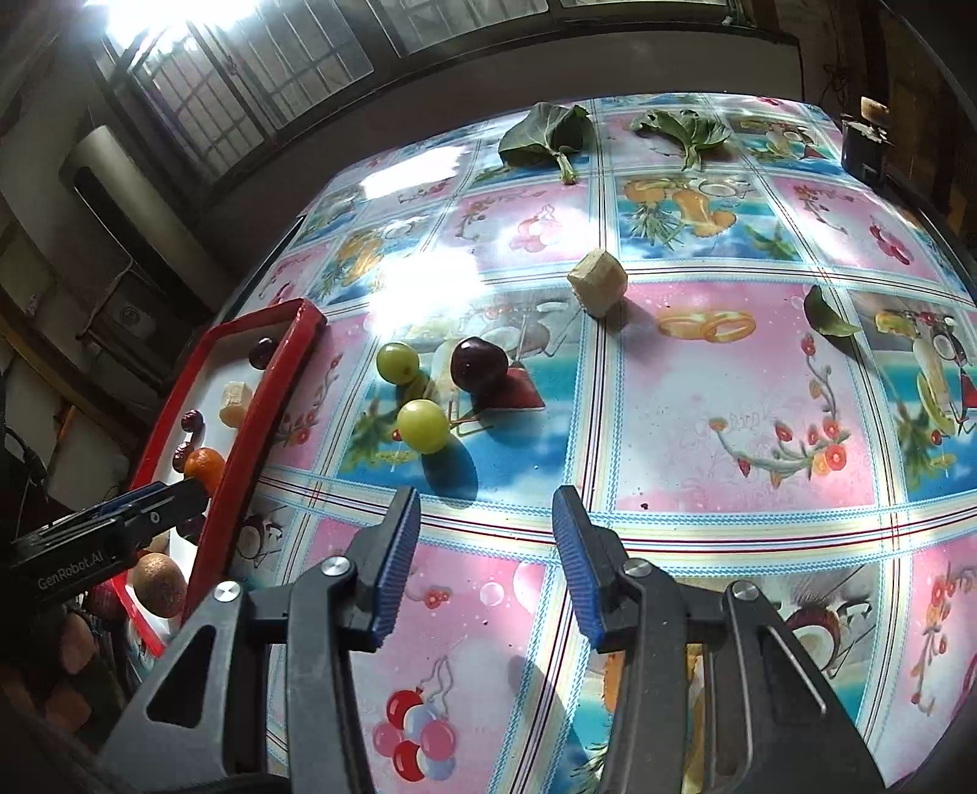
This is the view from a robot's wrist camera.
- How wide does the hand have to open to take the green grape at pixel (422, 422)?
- Just about 23mm.
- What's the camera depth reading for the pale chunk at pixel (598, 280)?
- 170mm or so.
